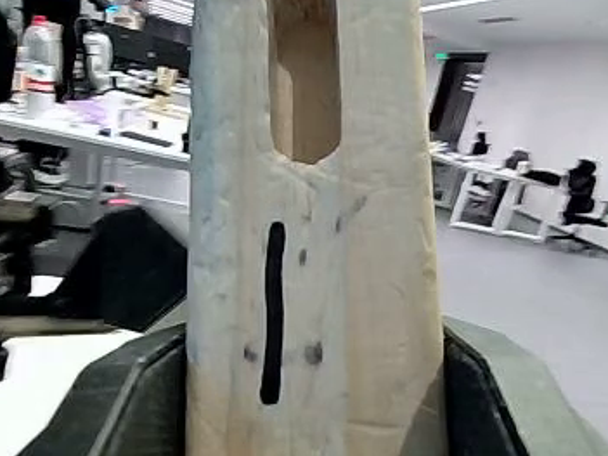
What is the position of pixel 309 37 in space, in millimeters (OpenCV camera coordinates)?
(1, -33, 99)

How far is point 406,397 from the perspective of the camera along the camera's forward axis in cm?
7.5

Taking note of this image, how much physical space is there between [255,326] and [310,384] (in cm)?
1.2

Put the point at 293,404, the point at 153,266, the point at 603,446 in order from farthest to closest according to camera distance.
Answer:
the point at 153,266, the point at 293,404, the point at 603,446

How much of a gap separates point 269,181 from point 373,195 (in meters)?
0.017

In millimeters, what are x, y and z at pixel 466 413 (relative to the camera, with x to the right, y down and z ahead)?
(22, 25, 69)

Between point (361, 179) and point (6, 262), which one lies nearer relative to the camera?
point (361, 179)

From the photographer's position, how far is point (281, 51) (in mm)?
98

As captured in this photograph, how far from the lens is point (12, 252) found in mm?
152

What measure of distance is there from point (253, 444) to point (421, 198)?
4.6 cm

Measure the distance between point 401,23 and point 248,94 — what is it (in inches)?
1.07

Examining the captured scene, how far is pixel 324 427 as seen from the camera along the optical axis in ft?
0.246

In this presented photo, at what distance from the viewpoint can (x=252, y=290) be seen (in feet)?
0.269

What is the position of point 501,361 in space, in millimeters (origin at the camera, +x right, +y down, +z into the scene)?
(27, 18, 70)

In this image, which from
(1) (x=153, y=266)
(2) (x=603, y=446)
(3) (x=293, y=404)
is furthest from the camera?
(1) (x=153, y=266)

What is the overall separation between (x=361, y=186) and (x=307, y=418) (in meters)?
0.037

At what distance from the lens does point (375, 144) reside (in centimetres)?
8.6

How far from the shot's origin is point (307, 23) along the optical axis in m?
0.100

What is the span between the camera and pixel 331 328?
0.258 feet

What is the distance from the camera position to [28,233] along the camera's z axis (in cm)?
15.4

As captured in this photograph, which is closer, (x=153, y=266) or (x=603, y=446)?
(x=603, y=446)

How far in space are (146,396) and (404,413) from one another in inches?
1.46

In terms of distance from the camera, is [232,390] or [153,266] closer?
[232,390]
